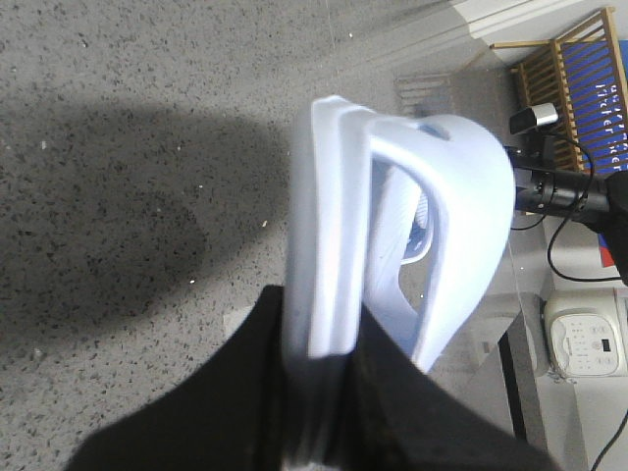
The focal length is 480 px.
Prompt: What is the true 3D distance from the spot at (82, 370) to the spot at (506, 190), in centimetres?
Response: 19.2 centimetres.

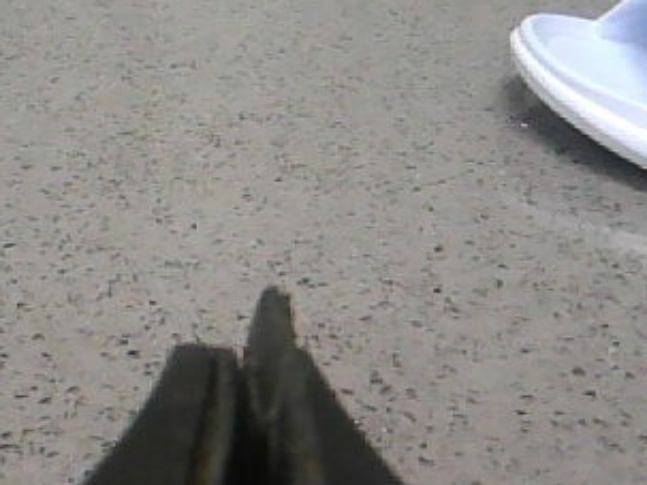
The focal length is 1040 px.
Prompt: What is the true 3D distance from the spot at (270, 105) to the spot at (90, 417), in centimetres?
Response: 16.6 centimetres.

